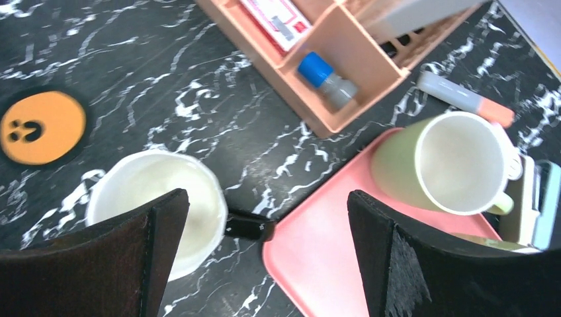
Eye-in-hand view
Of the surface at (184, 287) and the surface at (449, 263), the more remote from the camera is the surface at (184, 287).
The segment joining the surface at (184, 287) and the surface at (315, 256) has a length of 13.5 cm.
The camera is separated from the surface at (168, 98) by 29.5 cm.
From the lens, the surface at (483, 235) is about 32.8 cm away.
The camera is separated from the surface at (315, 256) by 30.1 cm.
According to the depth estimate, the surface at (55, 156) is 27.5 cm from the camera.
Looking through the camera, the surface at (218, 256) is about 29.1 cm away.
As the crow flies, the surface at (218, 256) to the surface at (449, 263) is 26.1 cm.
